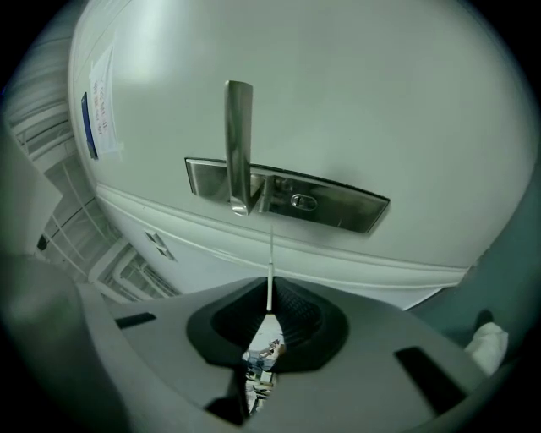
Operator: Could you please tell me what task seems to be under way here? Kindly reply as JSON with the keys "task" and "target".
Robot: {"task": "reaching towards a door, seemingly to open it", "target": "metal lever handle"}
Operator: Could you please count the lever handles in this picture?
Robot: There is one lever handle in view.
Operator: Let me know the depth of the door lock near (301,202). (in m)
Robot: 0.175
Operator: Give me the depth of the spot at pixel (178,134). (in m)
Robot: 0.153
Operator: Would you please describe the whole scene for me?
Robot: This is a wide-angle view of a pale door with a shiny metal lever handle on a long backplate. The grey body of a gripper fills the lower part of the picture, with a dark opening in its middle. A sheet of paper is stuck up on the left, and a teal-coloured floor can be seen on the right.
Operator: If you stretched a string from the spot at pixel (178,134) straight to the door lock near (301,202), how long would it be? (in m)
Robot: 0.218
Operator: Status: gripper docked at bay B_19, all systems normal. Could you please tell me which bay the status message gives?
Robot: Bay B_19.
